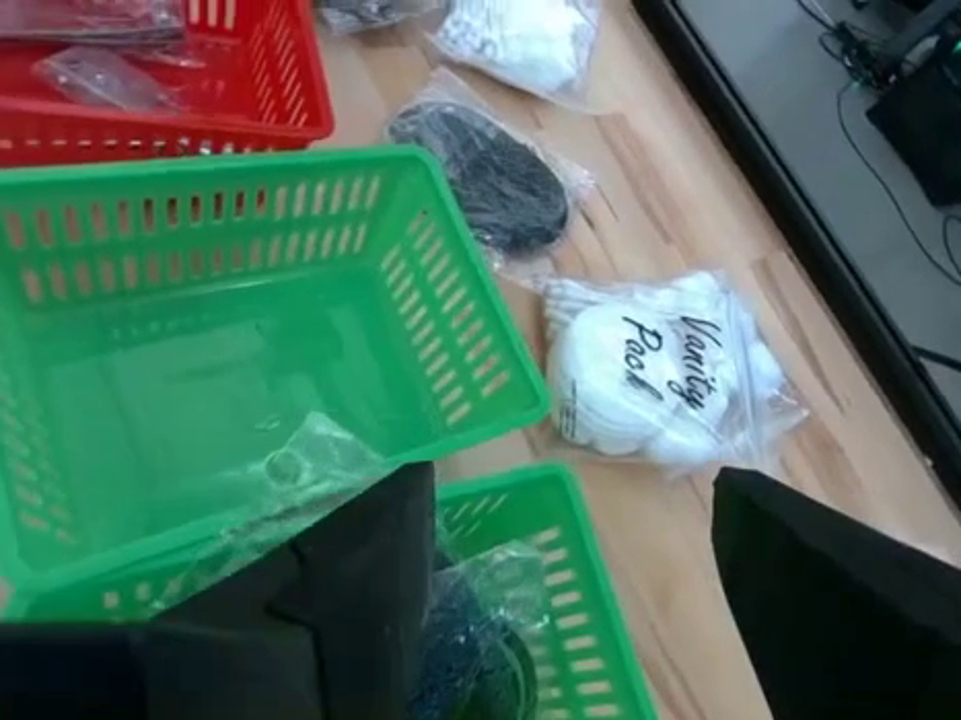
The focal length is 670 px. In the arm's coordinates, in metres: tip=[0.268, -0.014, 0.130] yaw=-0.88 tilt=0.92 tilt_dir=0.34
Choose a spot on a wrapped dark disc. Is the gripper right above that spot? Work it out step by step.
Wrapped dark disc: pixel (472, 642)
Going straight down, the gripper lands at: (363, 610)
Offset right in the picture ≈ 0.020 m
Offset up in the picture ≈ -0.014 m
Picture right, in the arm's axes = (cos(yaw), sin(yaw)) = (cos(-0.88), sin(-0.88)) = (0.637, -0.771)
Picture up, in the arm's axes = (-sin(yaw), cos(yaw)) = (0.771, 0.637)
Move = offset right × picture right + offset up × picture up = 0.020 × (0.637, -0.771) + (-0.014) × (0.771, 0.637) = (0.002, -0.024) m
Target = tip + move = (0.268, -0.014) + (0.002, -0.024) = (0.270, -0.038) m
Length of the move = √(0.002² + (-0.024)²) = 0.024 m
Lined up (within 0.02 m)? 0.024 ≥ 0.02, so no
